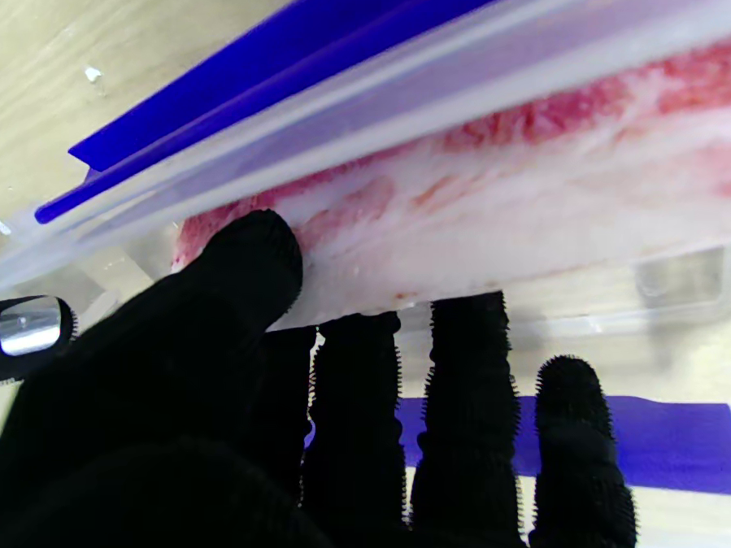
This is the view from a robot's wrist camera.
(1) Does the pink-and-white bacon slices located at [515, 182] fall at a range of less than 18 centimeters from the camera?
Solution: Yes.
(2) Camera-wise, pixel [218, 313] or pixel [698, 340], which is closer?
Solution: Pixel [218, 313].
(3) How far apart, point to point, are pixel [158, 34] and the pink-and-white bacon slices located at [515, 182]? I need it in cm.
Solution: 10.4 centimeters.
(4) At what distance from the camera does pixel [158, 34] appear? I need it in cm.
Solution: 11.9 centimeters.
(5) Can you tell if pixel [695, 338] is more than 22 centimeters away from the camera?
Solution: No.
